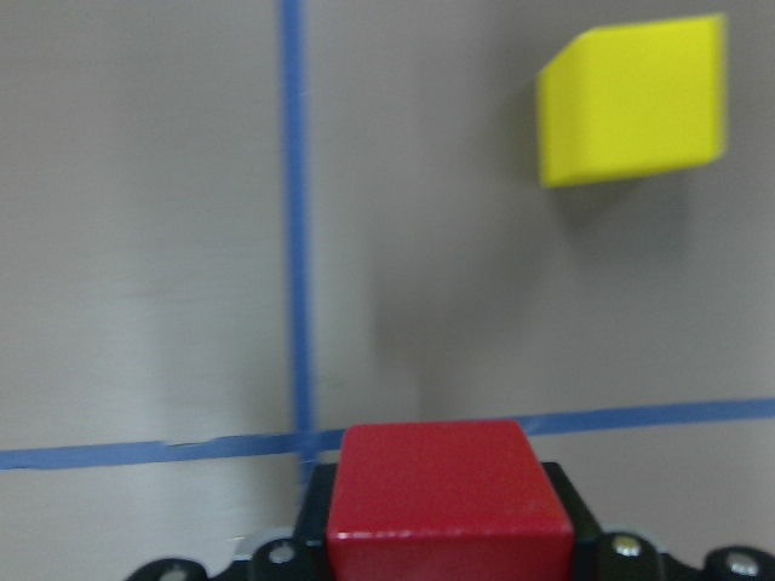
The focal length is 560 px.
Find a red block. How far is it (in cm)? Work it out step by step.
Location: (445, 501)
Opposite edges: (332, 501), (560, 501)
Size in the image = 560 − 332 = 228 px
Real size ≈ 4.9 cm
Depth = focal length × real size / size in the image = 560 × 4.9 / 228 = 12.0 cm
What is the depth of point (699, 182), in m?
0.236
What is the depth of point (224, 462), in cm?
24.6
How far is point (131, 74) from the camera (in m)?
0.225
